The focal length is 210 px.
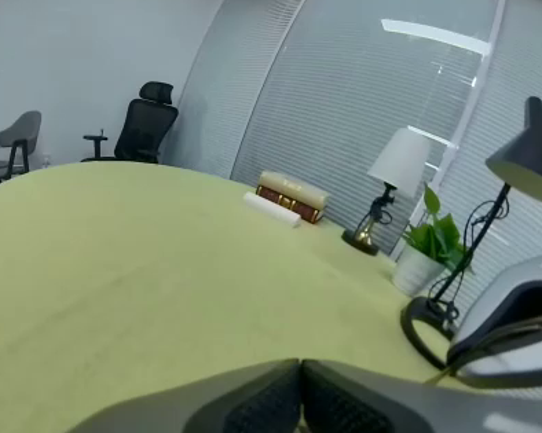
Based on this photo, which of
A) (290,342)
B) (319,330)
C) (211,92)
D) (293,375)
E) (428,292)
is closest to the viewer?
(293,375)

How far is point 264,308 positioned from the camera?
0.666ft

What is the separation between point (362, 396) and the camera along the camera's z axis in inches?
1.95

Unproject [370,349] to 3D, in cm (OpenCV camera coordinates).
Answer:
(11.0, 14.7, 18.3)

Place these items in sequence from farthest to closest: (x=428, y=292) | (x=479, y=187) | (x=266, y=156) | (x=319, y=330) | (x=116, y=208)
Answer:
(x=266, y=156) → (x=479, y=187) → (x=428, y=292) → (x=116, y=208) → (x=319, y=330)

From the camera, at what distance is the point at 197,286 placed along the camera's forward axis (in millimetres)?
202

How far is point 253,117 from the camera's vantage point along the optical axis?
1.272 meters

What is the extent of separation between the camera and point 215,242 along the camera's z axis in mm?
307

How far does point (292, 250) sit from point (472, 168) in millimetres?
789

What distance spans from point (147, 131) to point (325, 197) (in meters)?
1.772

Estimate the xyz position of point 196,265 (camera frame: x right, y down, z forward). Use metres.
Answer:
(-0.089, 0.056, 0.235)

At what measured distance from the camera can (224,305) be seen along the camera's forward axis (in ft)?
0.618

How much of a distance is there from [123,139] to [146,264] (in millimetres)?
2057

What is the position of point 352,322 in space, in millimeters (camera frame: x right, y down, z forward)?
(102, 132, 224)

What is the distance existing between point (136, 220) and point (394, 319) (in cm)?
42.0

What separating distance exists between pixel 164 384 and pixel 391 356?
0.230 metres

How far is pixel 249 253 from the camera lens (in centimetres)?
31.1

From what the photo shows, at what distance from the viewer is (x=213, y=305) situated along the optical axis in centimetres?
18.3

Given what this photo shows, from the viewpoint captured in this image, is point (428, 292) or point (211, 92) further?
point (211, 92)

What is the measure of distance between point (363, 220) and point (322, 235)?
0.157 metres

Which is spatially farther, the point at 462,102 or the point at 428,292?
the point at 462,102

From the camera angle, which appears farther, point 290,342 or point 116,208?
point 116,208

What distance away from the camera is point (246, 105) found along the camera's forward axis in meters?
1.306
